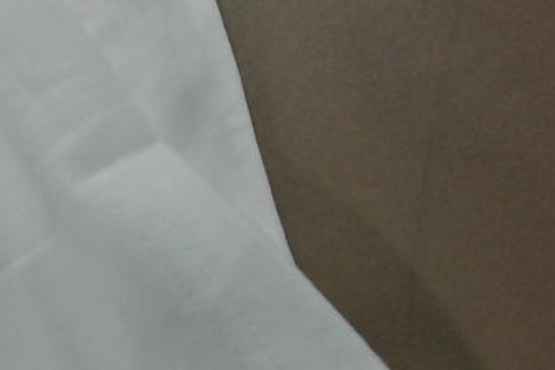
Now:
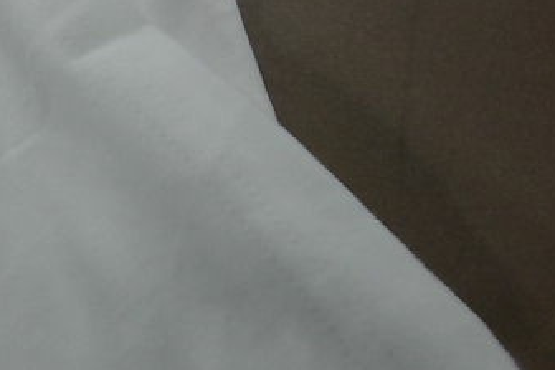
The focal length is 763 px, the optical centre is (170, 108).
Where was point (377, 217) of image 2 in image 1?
[386, 356]
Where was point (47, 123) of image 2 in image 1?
[56, 230]
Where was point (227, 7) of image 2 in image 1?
[239, 120]
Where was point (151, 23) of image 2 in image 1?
[162, 132]
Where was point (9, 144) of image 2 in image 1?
[17, 250]
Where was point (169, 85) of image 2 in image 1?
[178, 198]
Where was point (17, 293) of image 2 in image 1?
out of view
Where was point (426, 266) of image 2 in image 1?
out of view
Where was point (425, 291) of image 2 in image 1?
out of view
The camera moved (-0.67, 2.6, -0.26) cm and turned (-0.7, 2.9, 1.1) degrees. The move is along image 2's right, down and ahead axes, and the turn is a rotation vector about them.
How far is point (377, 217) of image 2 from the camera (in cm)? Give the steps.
Match in image 1: (386, 356)
Lens distortion: small
With the camera's turn undone = (386, 356) rotated by (0.7, -2.9, -1.1) degrees = (349, 339)
Parallax in y = 339 - 217 = 122 px
Pixels from centre = 339 - 108 = 231 px
Depth = (focal length * move down - pixels from centre * move ahead) / parallax = (763 * 2.6 - 231 * (-0.26)) / 122 = (1983.8 - (-60.06)) / 122 = 2043.86 / 122 = 16.8 cm
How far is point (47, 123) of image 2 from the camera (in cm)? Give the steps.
Match in image 1: (56, 230)
Lens distortion: small
With the camera's turn undone = (56, 230) rotated by (0.7, -2.9, -1.1) degrees = (19, 224)
Parallax in y = 224 - 123 = 101 px
Pixels from centre = 224 - 108 = 116 px
Depth = (focal length * move down - pixels from centre * move ahead) / parallax = (763 * 2.6 - 116 * (-0.26)) / 101 = (1983.8 - (-30.16)) / 101 = 2013.96 / 101 = 19.9 cm
